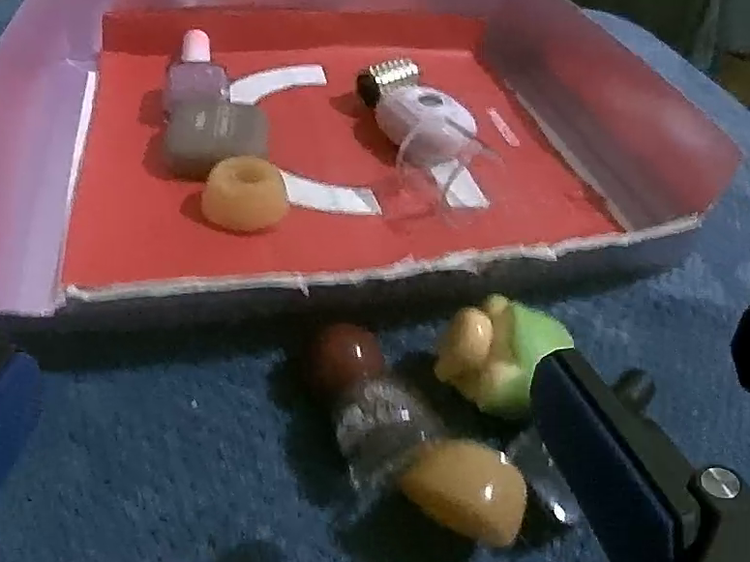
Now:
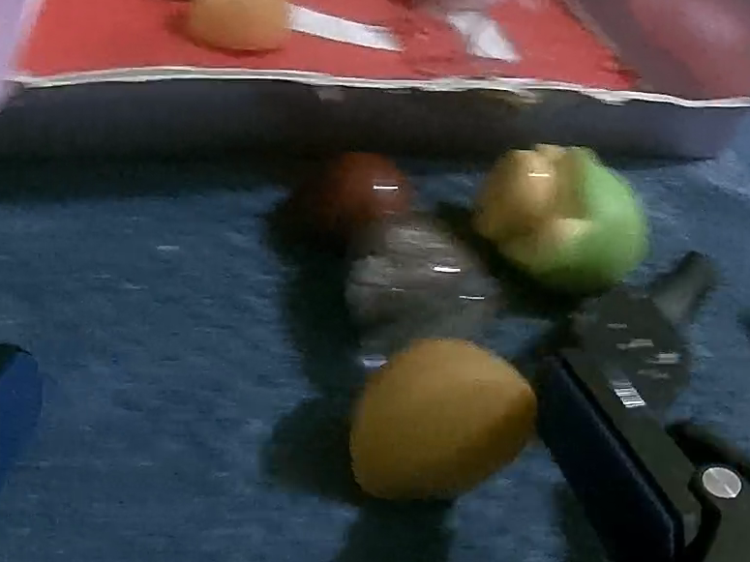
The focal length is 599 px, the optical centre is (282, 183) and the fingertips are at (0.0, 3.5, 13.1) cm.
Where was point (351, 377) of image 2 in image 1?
[338, 494]
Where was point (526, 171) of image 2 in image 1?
[473, 326]
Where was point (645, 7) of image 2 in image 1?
[617, 126]
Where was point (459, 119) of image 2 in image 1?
[419, 289]
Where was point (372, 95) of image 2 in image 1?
[343, 287]
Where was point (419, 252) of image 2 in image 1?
[387, 404]
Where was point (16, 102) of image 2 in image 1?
[69, 309]
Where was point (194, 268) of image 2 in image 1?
[215, 418]
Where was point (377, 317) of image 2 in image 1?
[359, 450]
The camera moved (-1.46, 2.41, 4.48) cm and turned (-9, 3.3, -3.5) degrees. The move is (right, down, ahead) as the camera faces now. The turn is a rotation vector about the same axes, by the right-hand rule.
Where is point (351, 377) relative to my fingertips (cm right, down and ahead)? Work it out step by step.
In image 1: (338, 494)
Lens distortion: noticeable, but triangulation still works here
Without the rotation = (338, 494) rotated by (9, -3.3, 3.5) degrees = (286, 384)
Disparity in x = 286 - 351 = -65 px
Pixels from centre = 286 - 282 = 4 px
Depth = (focal length * move right - pixels from centre * move ahead) / disparity = (599 * (-1.46) - 4 * 4.48) / (-65) = (-874.54 - 17.92) / (-65) = -892.46 / (-65) = 13.7 cm
Right of the camera ~ 1.7 cm
Down from the camera ~ 4.7 cm
Offset = (right, down, depth) - fingertips = (1.7, 4.7, 13.7) - (0.0, 3.5, 13.1) = (1.7, 1.2, 0.6) cm
Between the fingers? maybe
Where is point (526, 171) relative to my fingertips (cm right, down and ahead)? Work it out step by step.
In image 1: (473, 326)
Lens distortion: small
Without the rotation = (473, 326) rotated by (9, -3.3, 3.5) degrees = (425, 238)
Disparity in x = 425 - 526 = -101 px
Pixels from centre = 425 - 282 = 143 px
Depth = (focal length * move right - pixels from centre * move ahead) / disparity = (599 * (-1.46) - 143 * 4.48) / (-101) = (-874.54 - 640.64) / (-101) = -1515.18 / (-101) = 15.0 cm
Right of the camera ~ 6.5 cm
Down from the camera ~ -0.3 cm
Offset = (right, down, depth) - fingertips = (6.5, -0.3, 15.0) - (0.0, 3.5, 13.1) = (6.5, -3.8, 1.9) cm
Between the fingers? no
